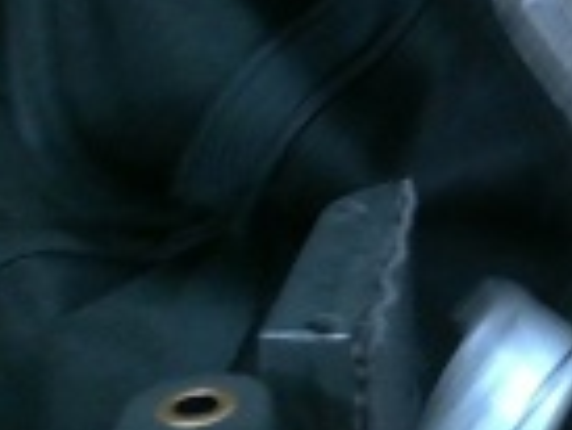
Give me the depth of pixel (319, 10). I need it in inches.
6.6 inches.

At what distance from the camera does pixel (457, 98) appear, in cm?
14.9 centimeters.

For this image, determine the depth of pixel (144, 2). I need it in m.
0.186 meters.

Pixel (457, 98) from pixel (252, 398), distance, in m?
0.089 meters.

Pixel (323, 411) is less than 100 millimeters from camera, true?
Yep.

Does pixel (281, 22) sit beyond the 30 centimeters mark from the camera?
Nope.

